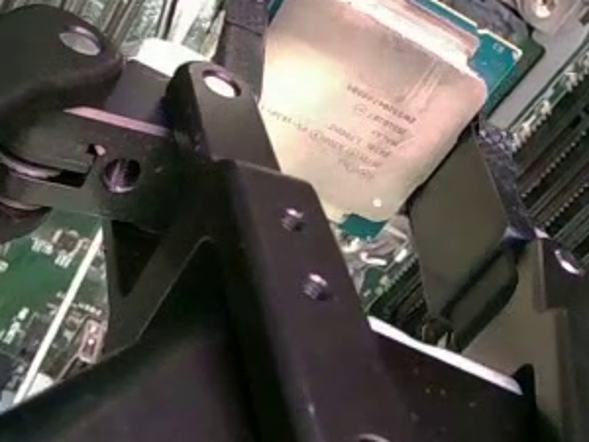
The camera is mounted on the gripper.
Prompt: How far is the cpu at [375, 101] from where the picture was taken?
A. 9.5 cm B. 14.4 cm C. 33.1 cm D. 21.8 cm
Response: B. 14.4 cm

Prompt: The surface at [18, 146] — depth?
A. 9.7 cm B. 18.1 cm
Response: A. 9.7 cm

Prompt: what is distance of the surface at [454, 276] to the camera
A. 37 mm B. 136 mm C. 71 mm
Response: B. 136 mm

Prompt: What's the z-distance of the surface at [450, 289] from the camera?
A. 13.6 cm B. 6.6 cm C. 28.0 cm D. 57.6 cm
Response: A. 13.6 cm

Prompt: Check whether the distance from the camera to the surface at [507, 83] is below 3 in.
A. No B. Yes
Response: A. No

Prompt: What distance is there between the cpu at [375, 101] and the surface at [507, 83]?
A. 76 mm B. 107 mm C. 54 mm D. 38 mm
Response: D. 38 mm

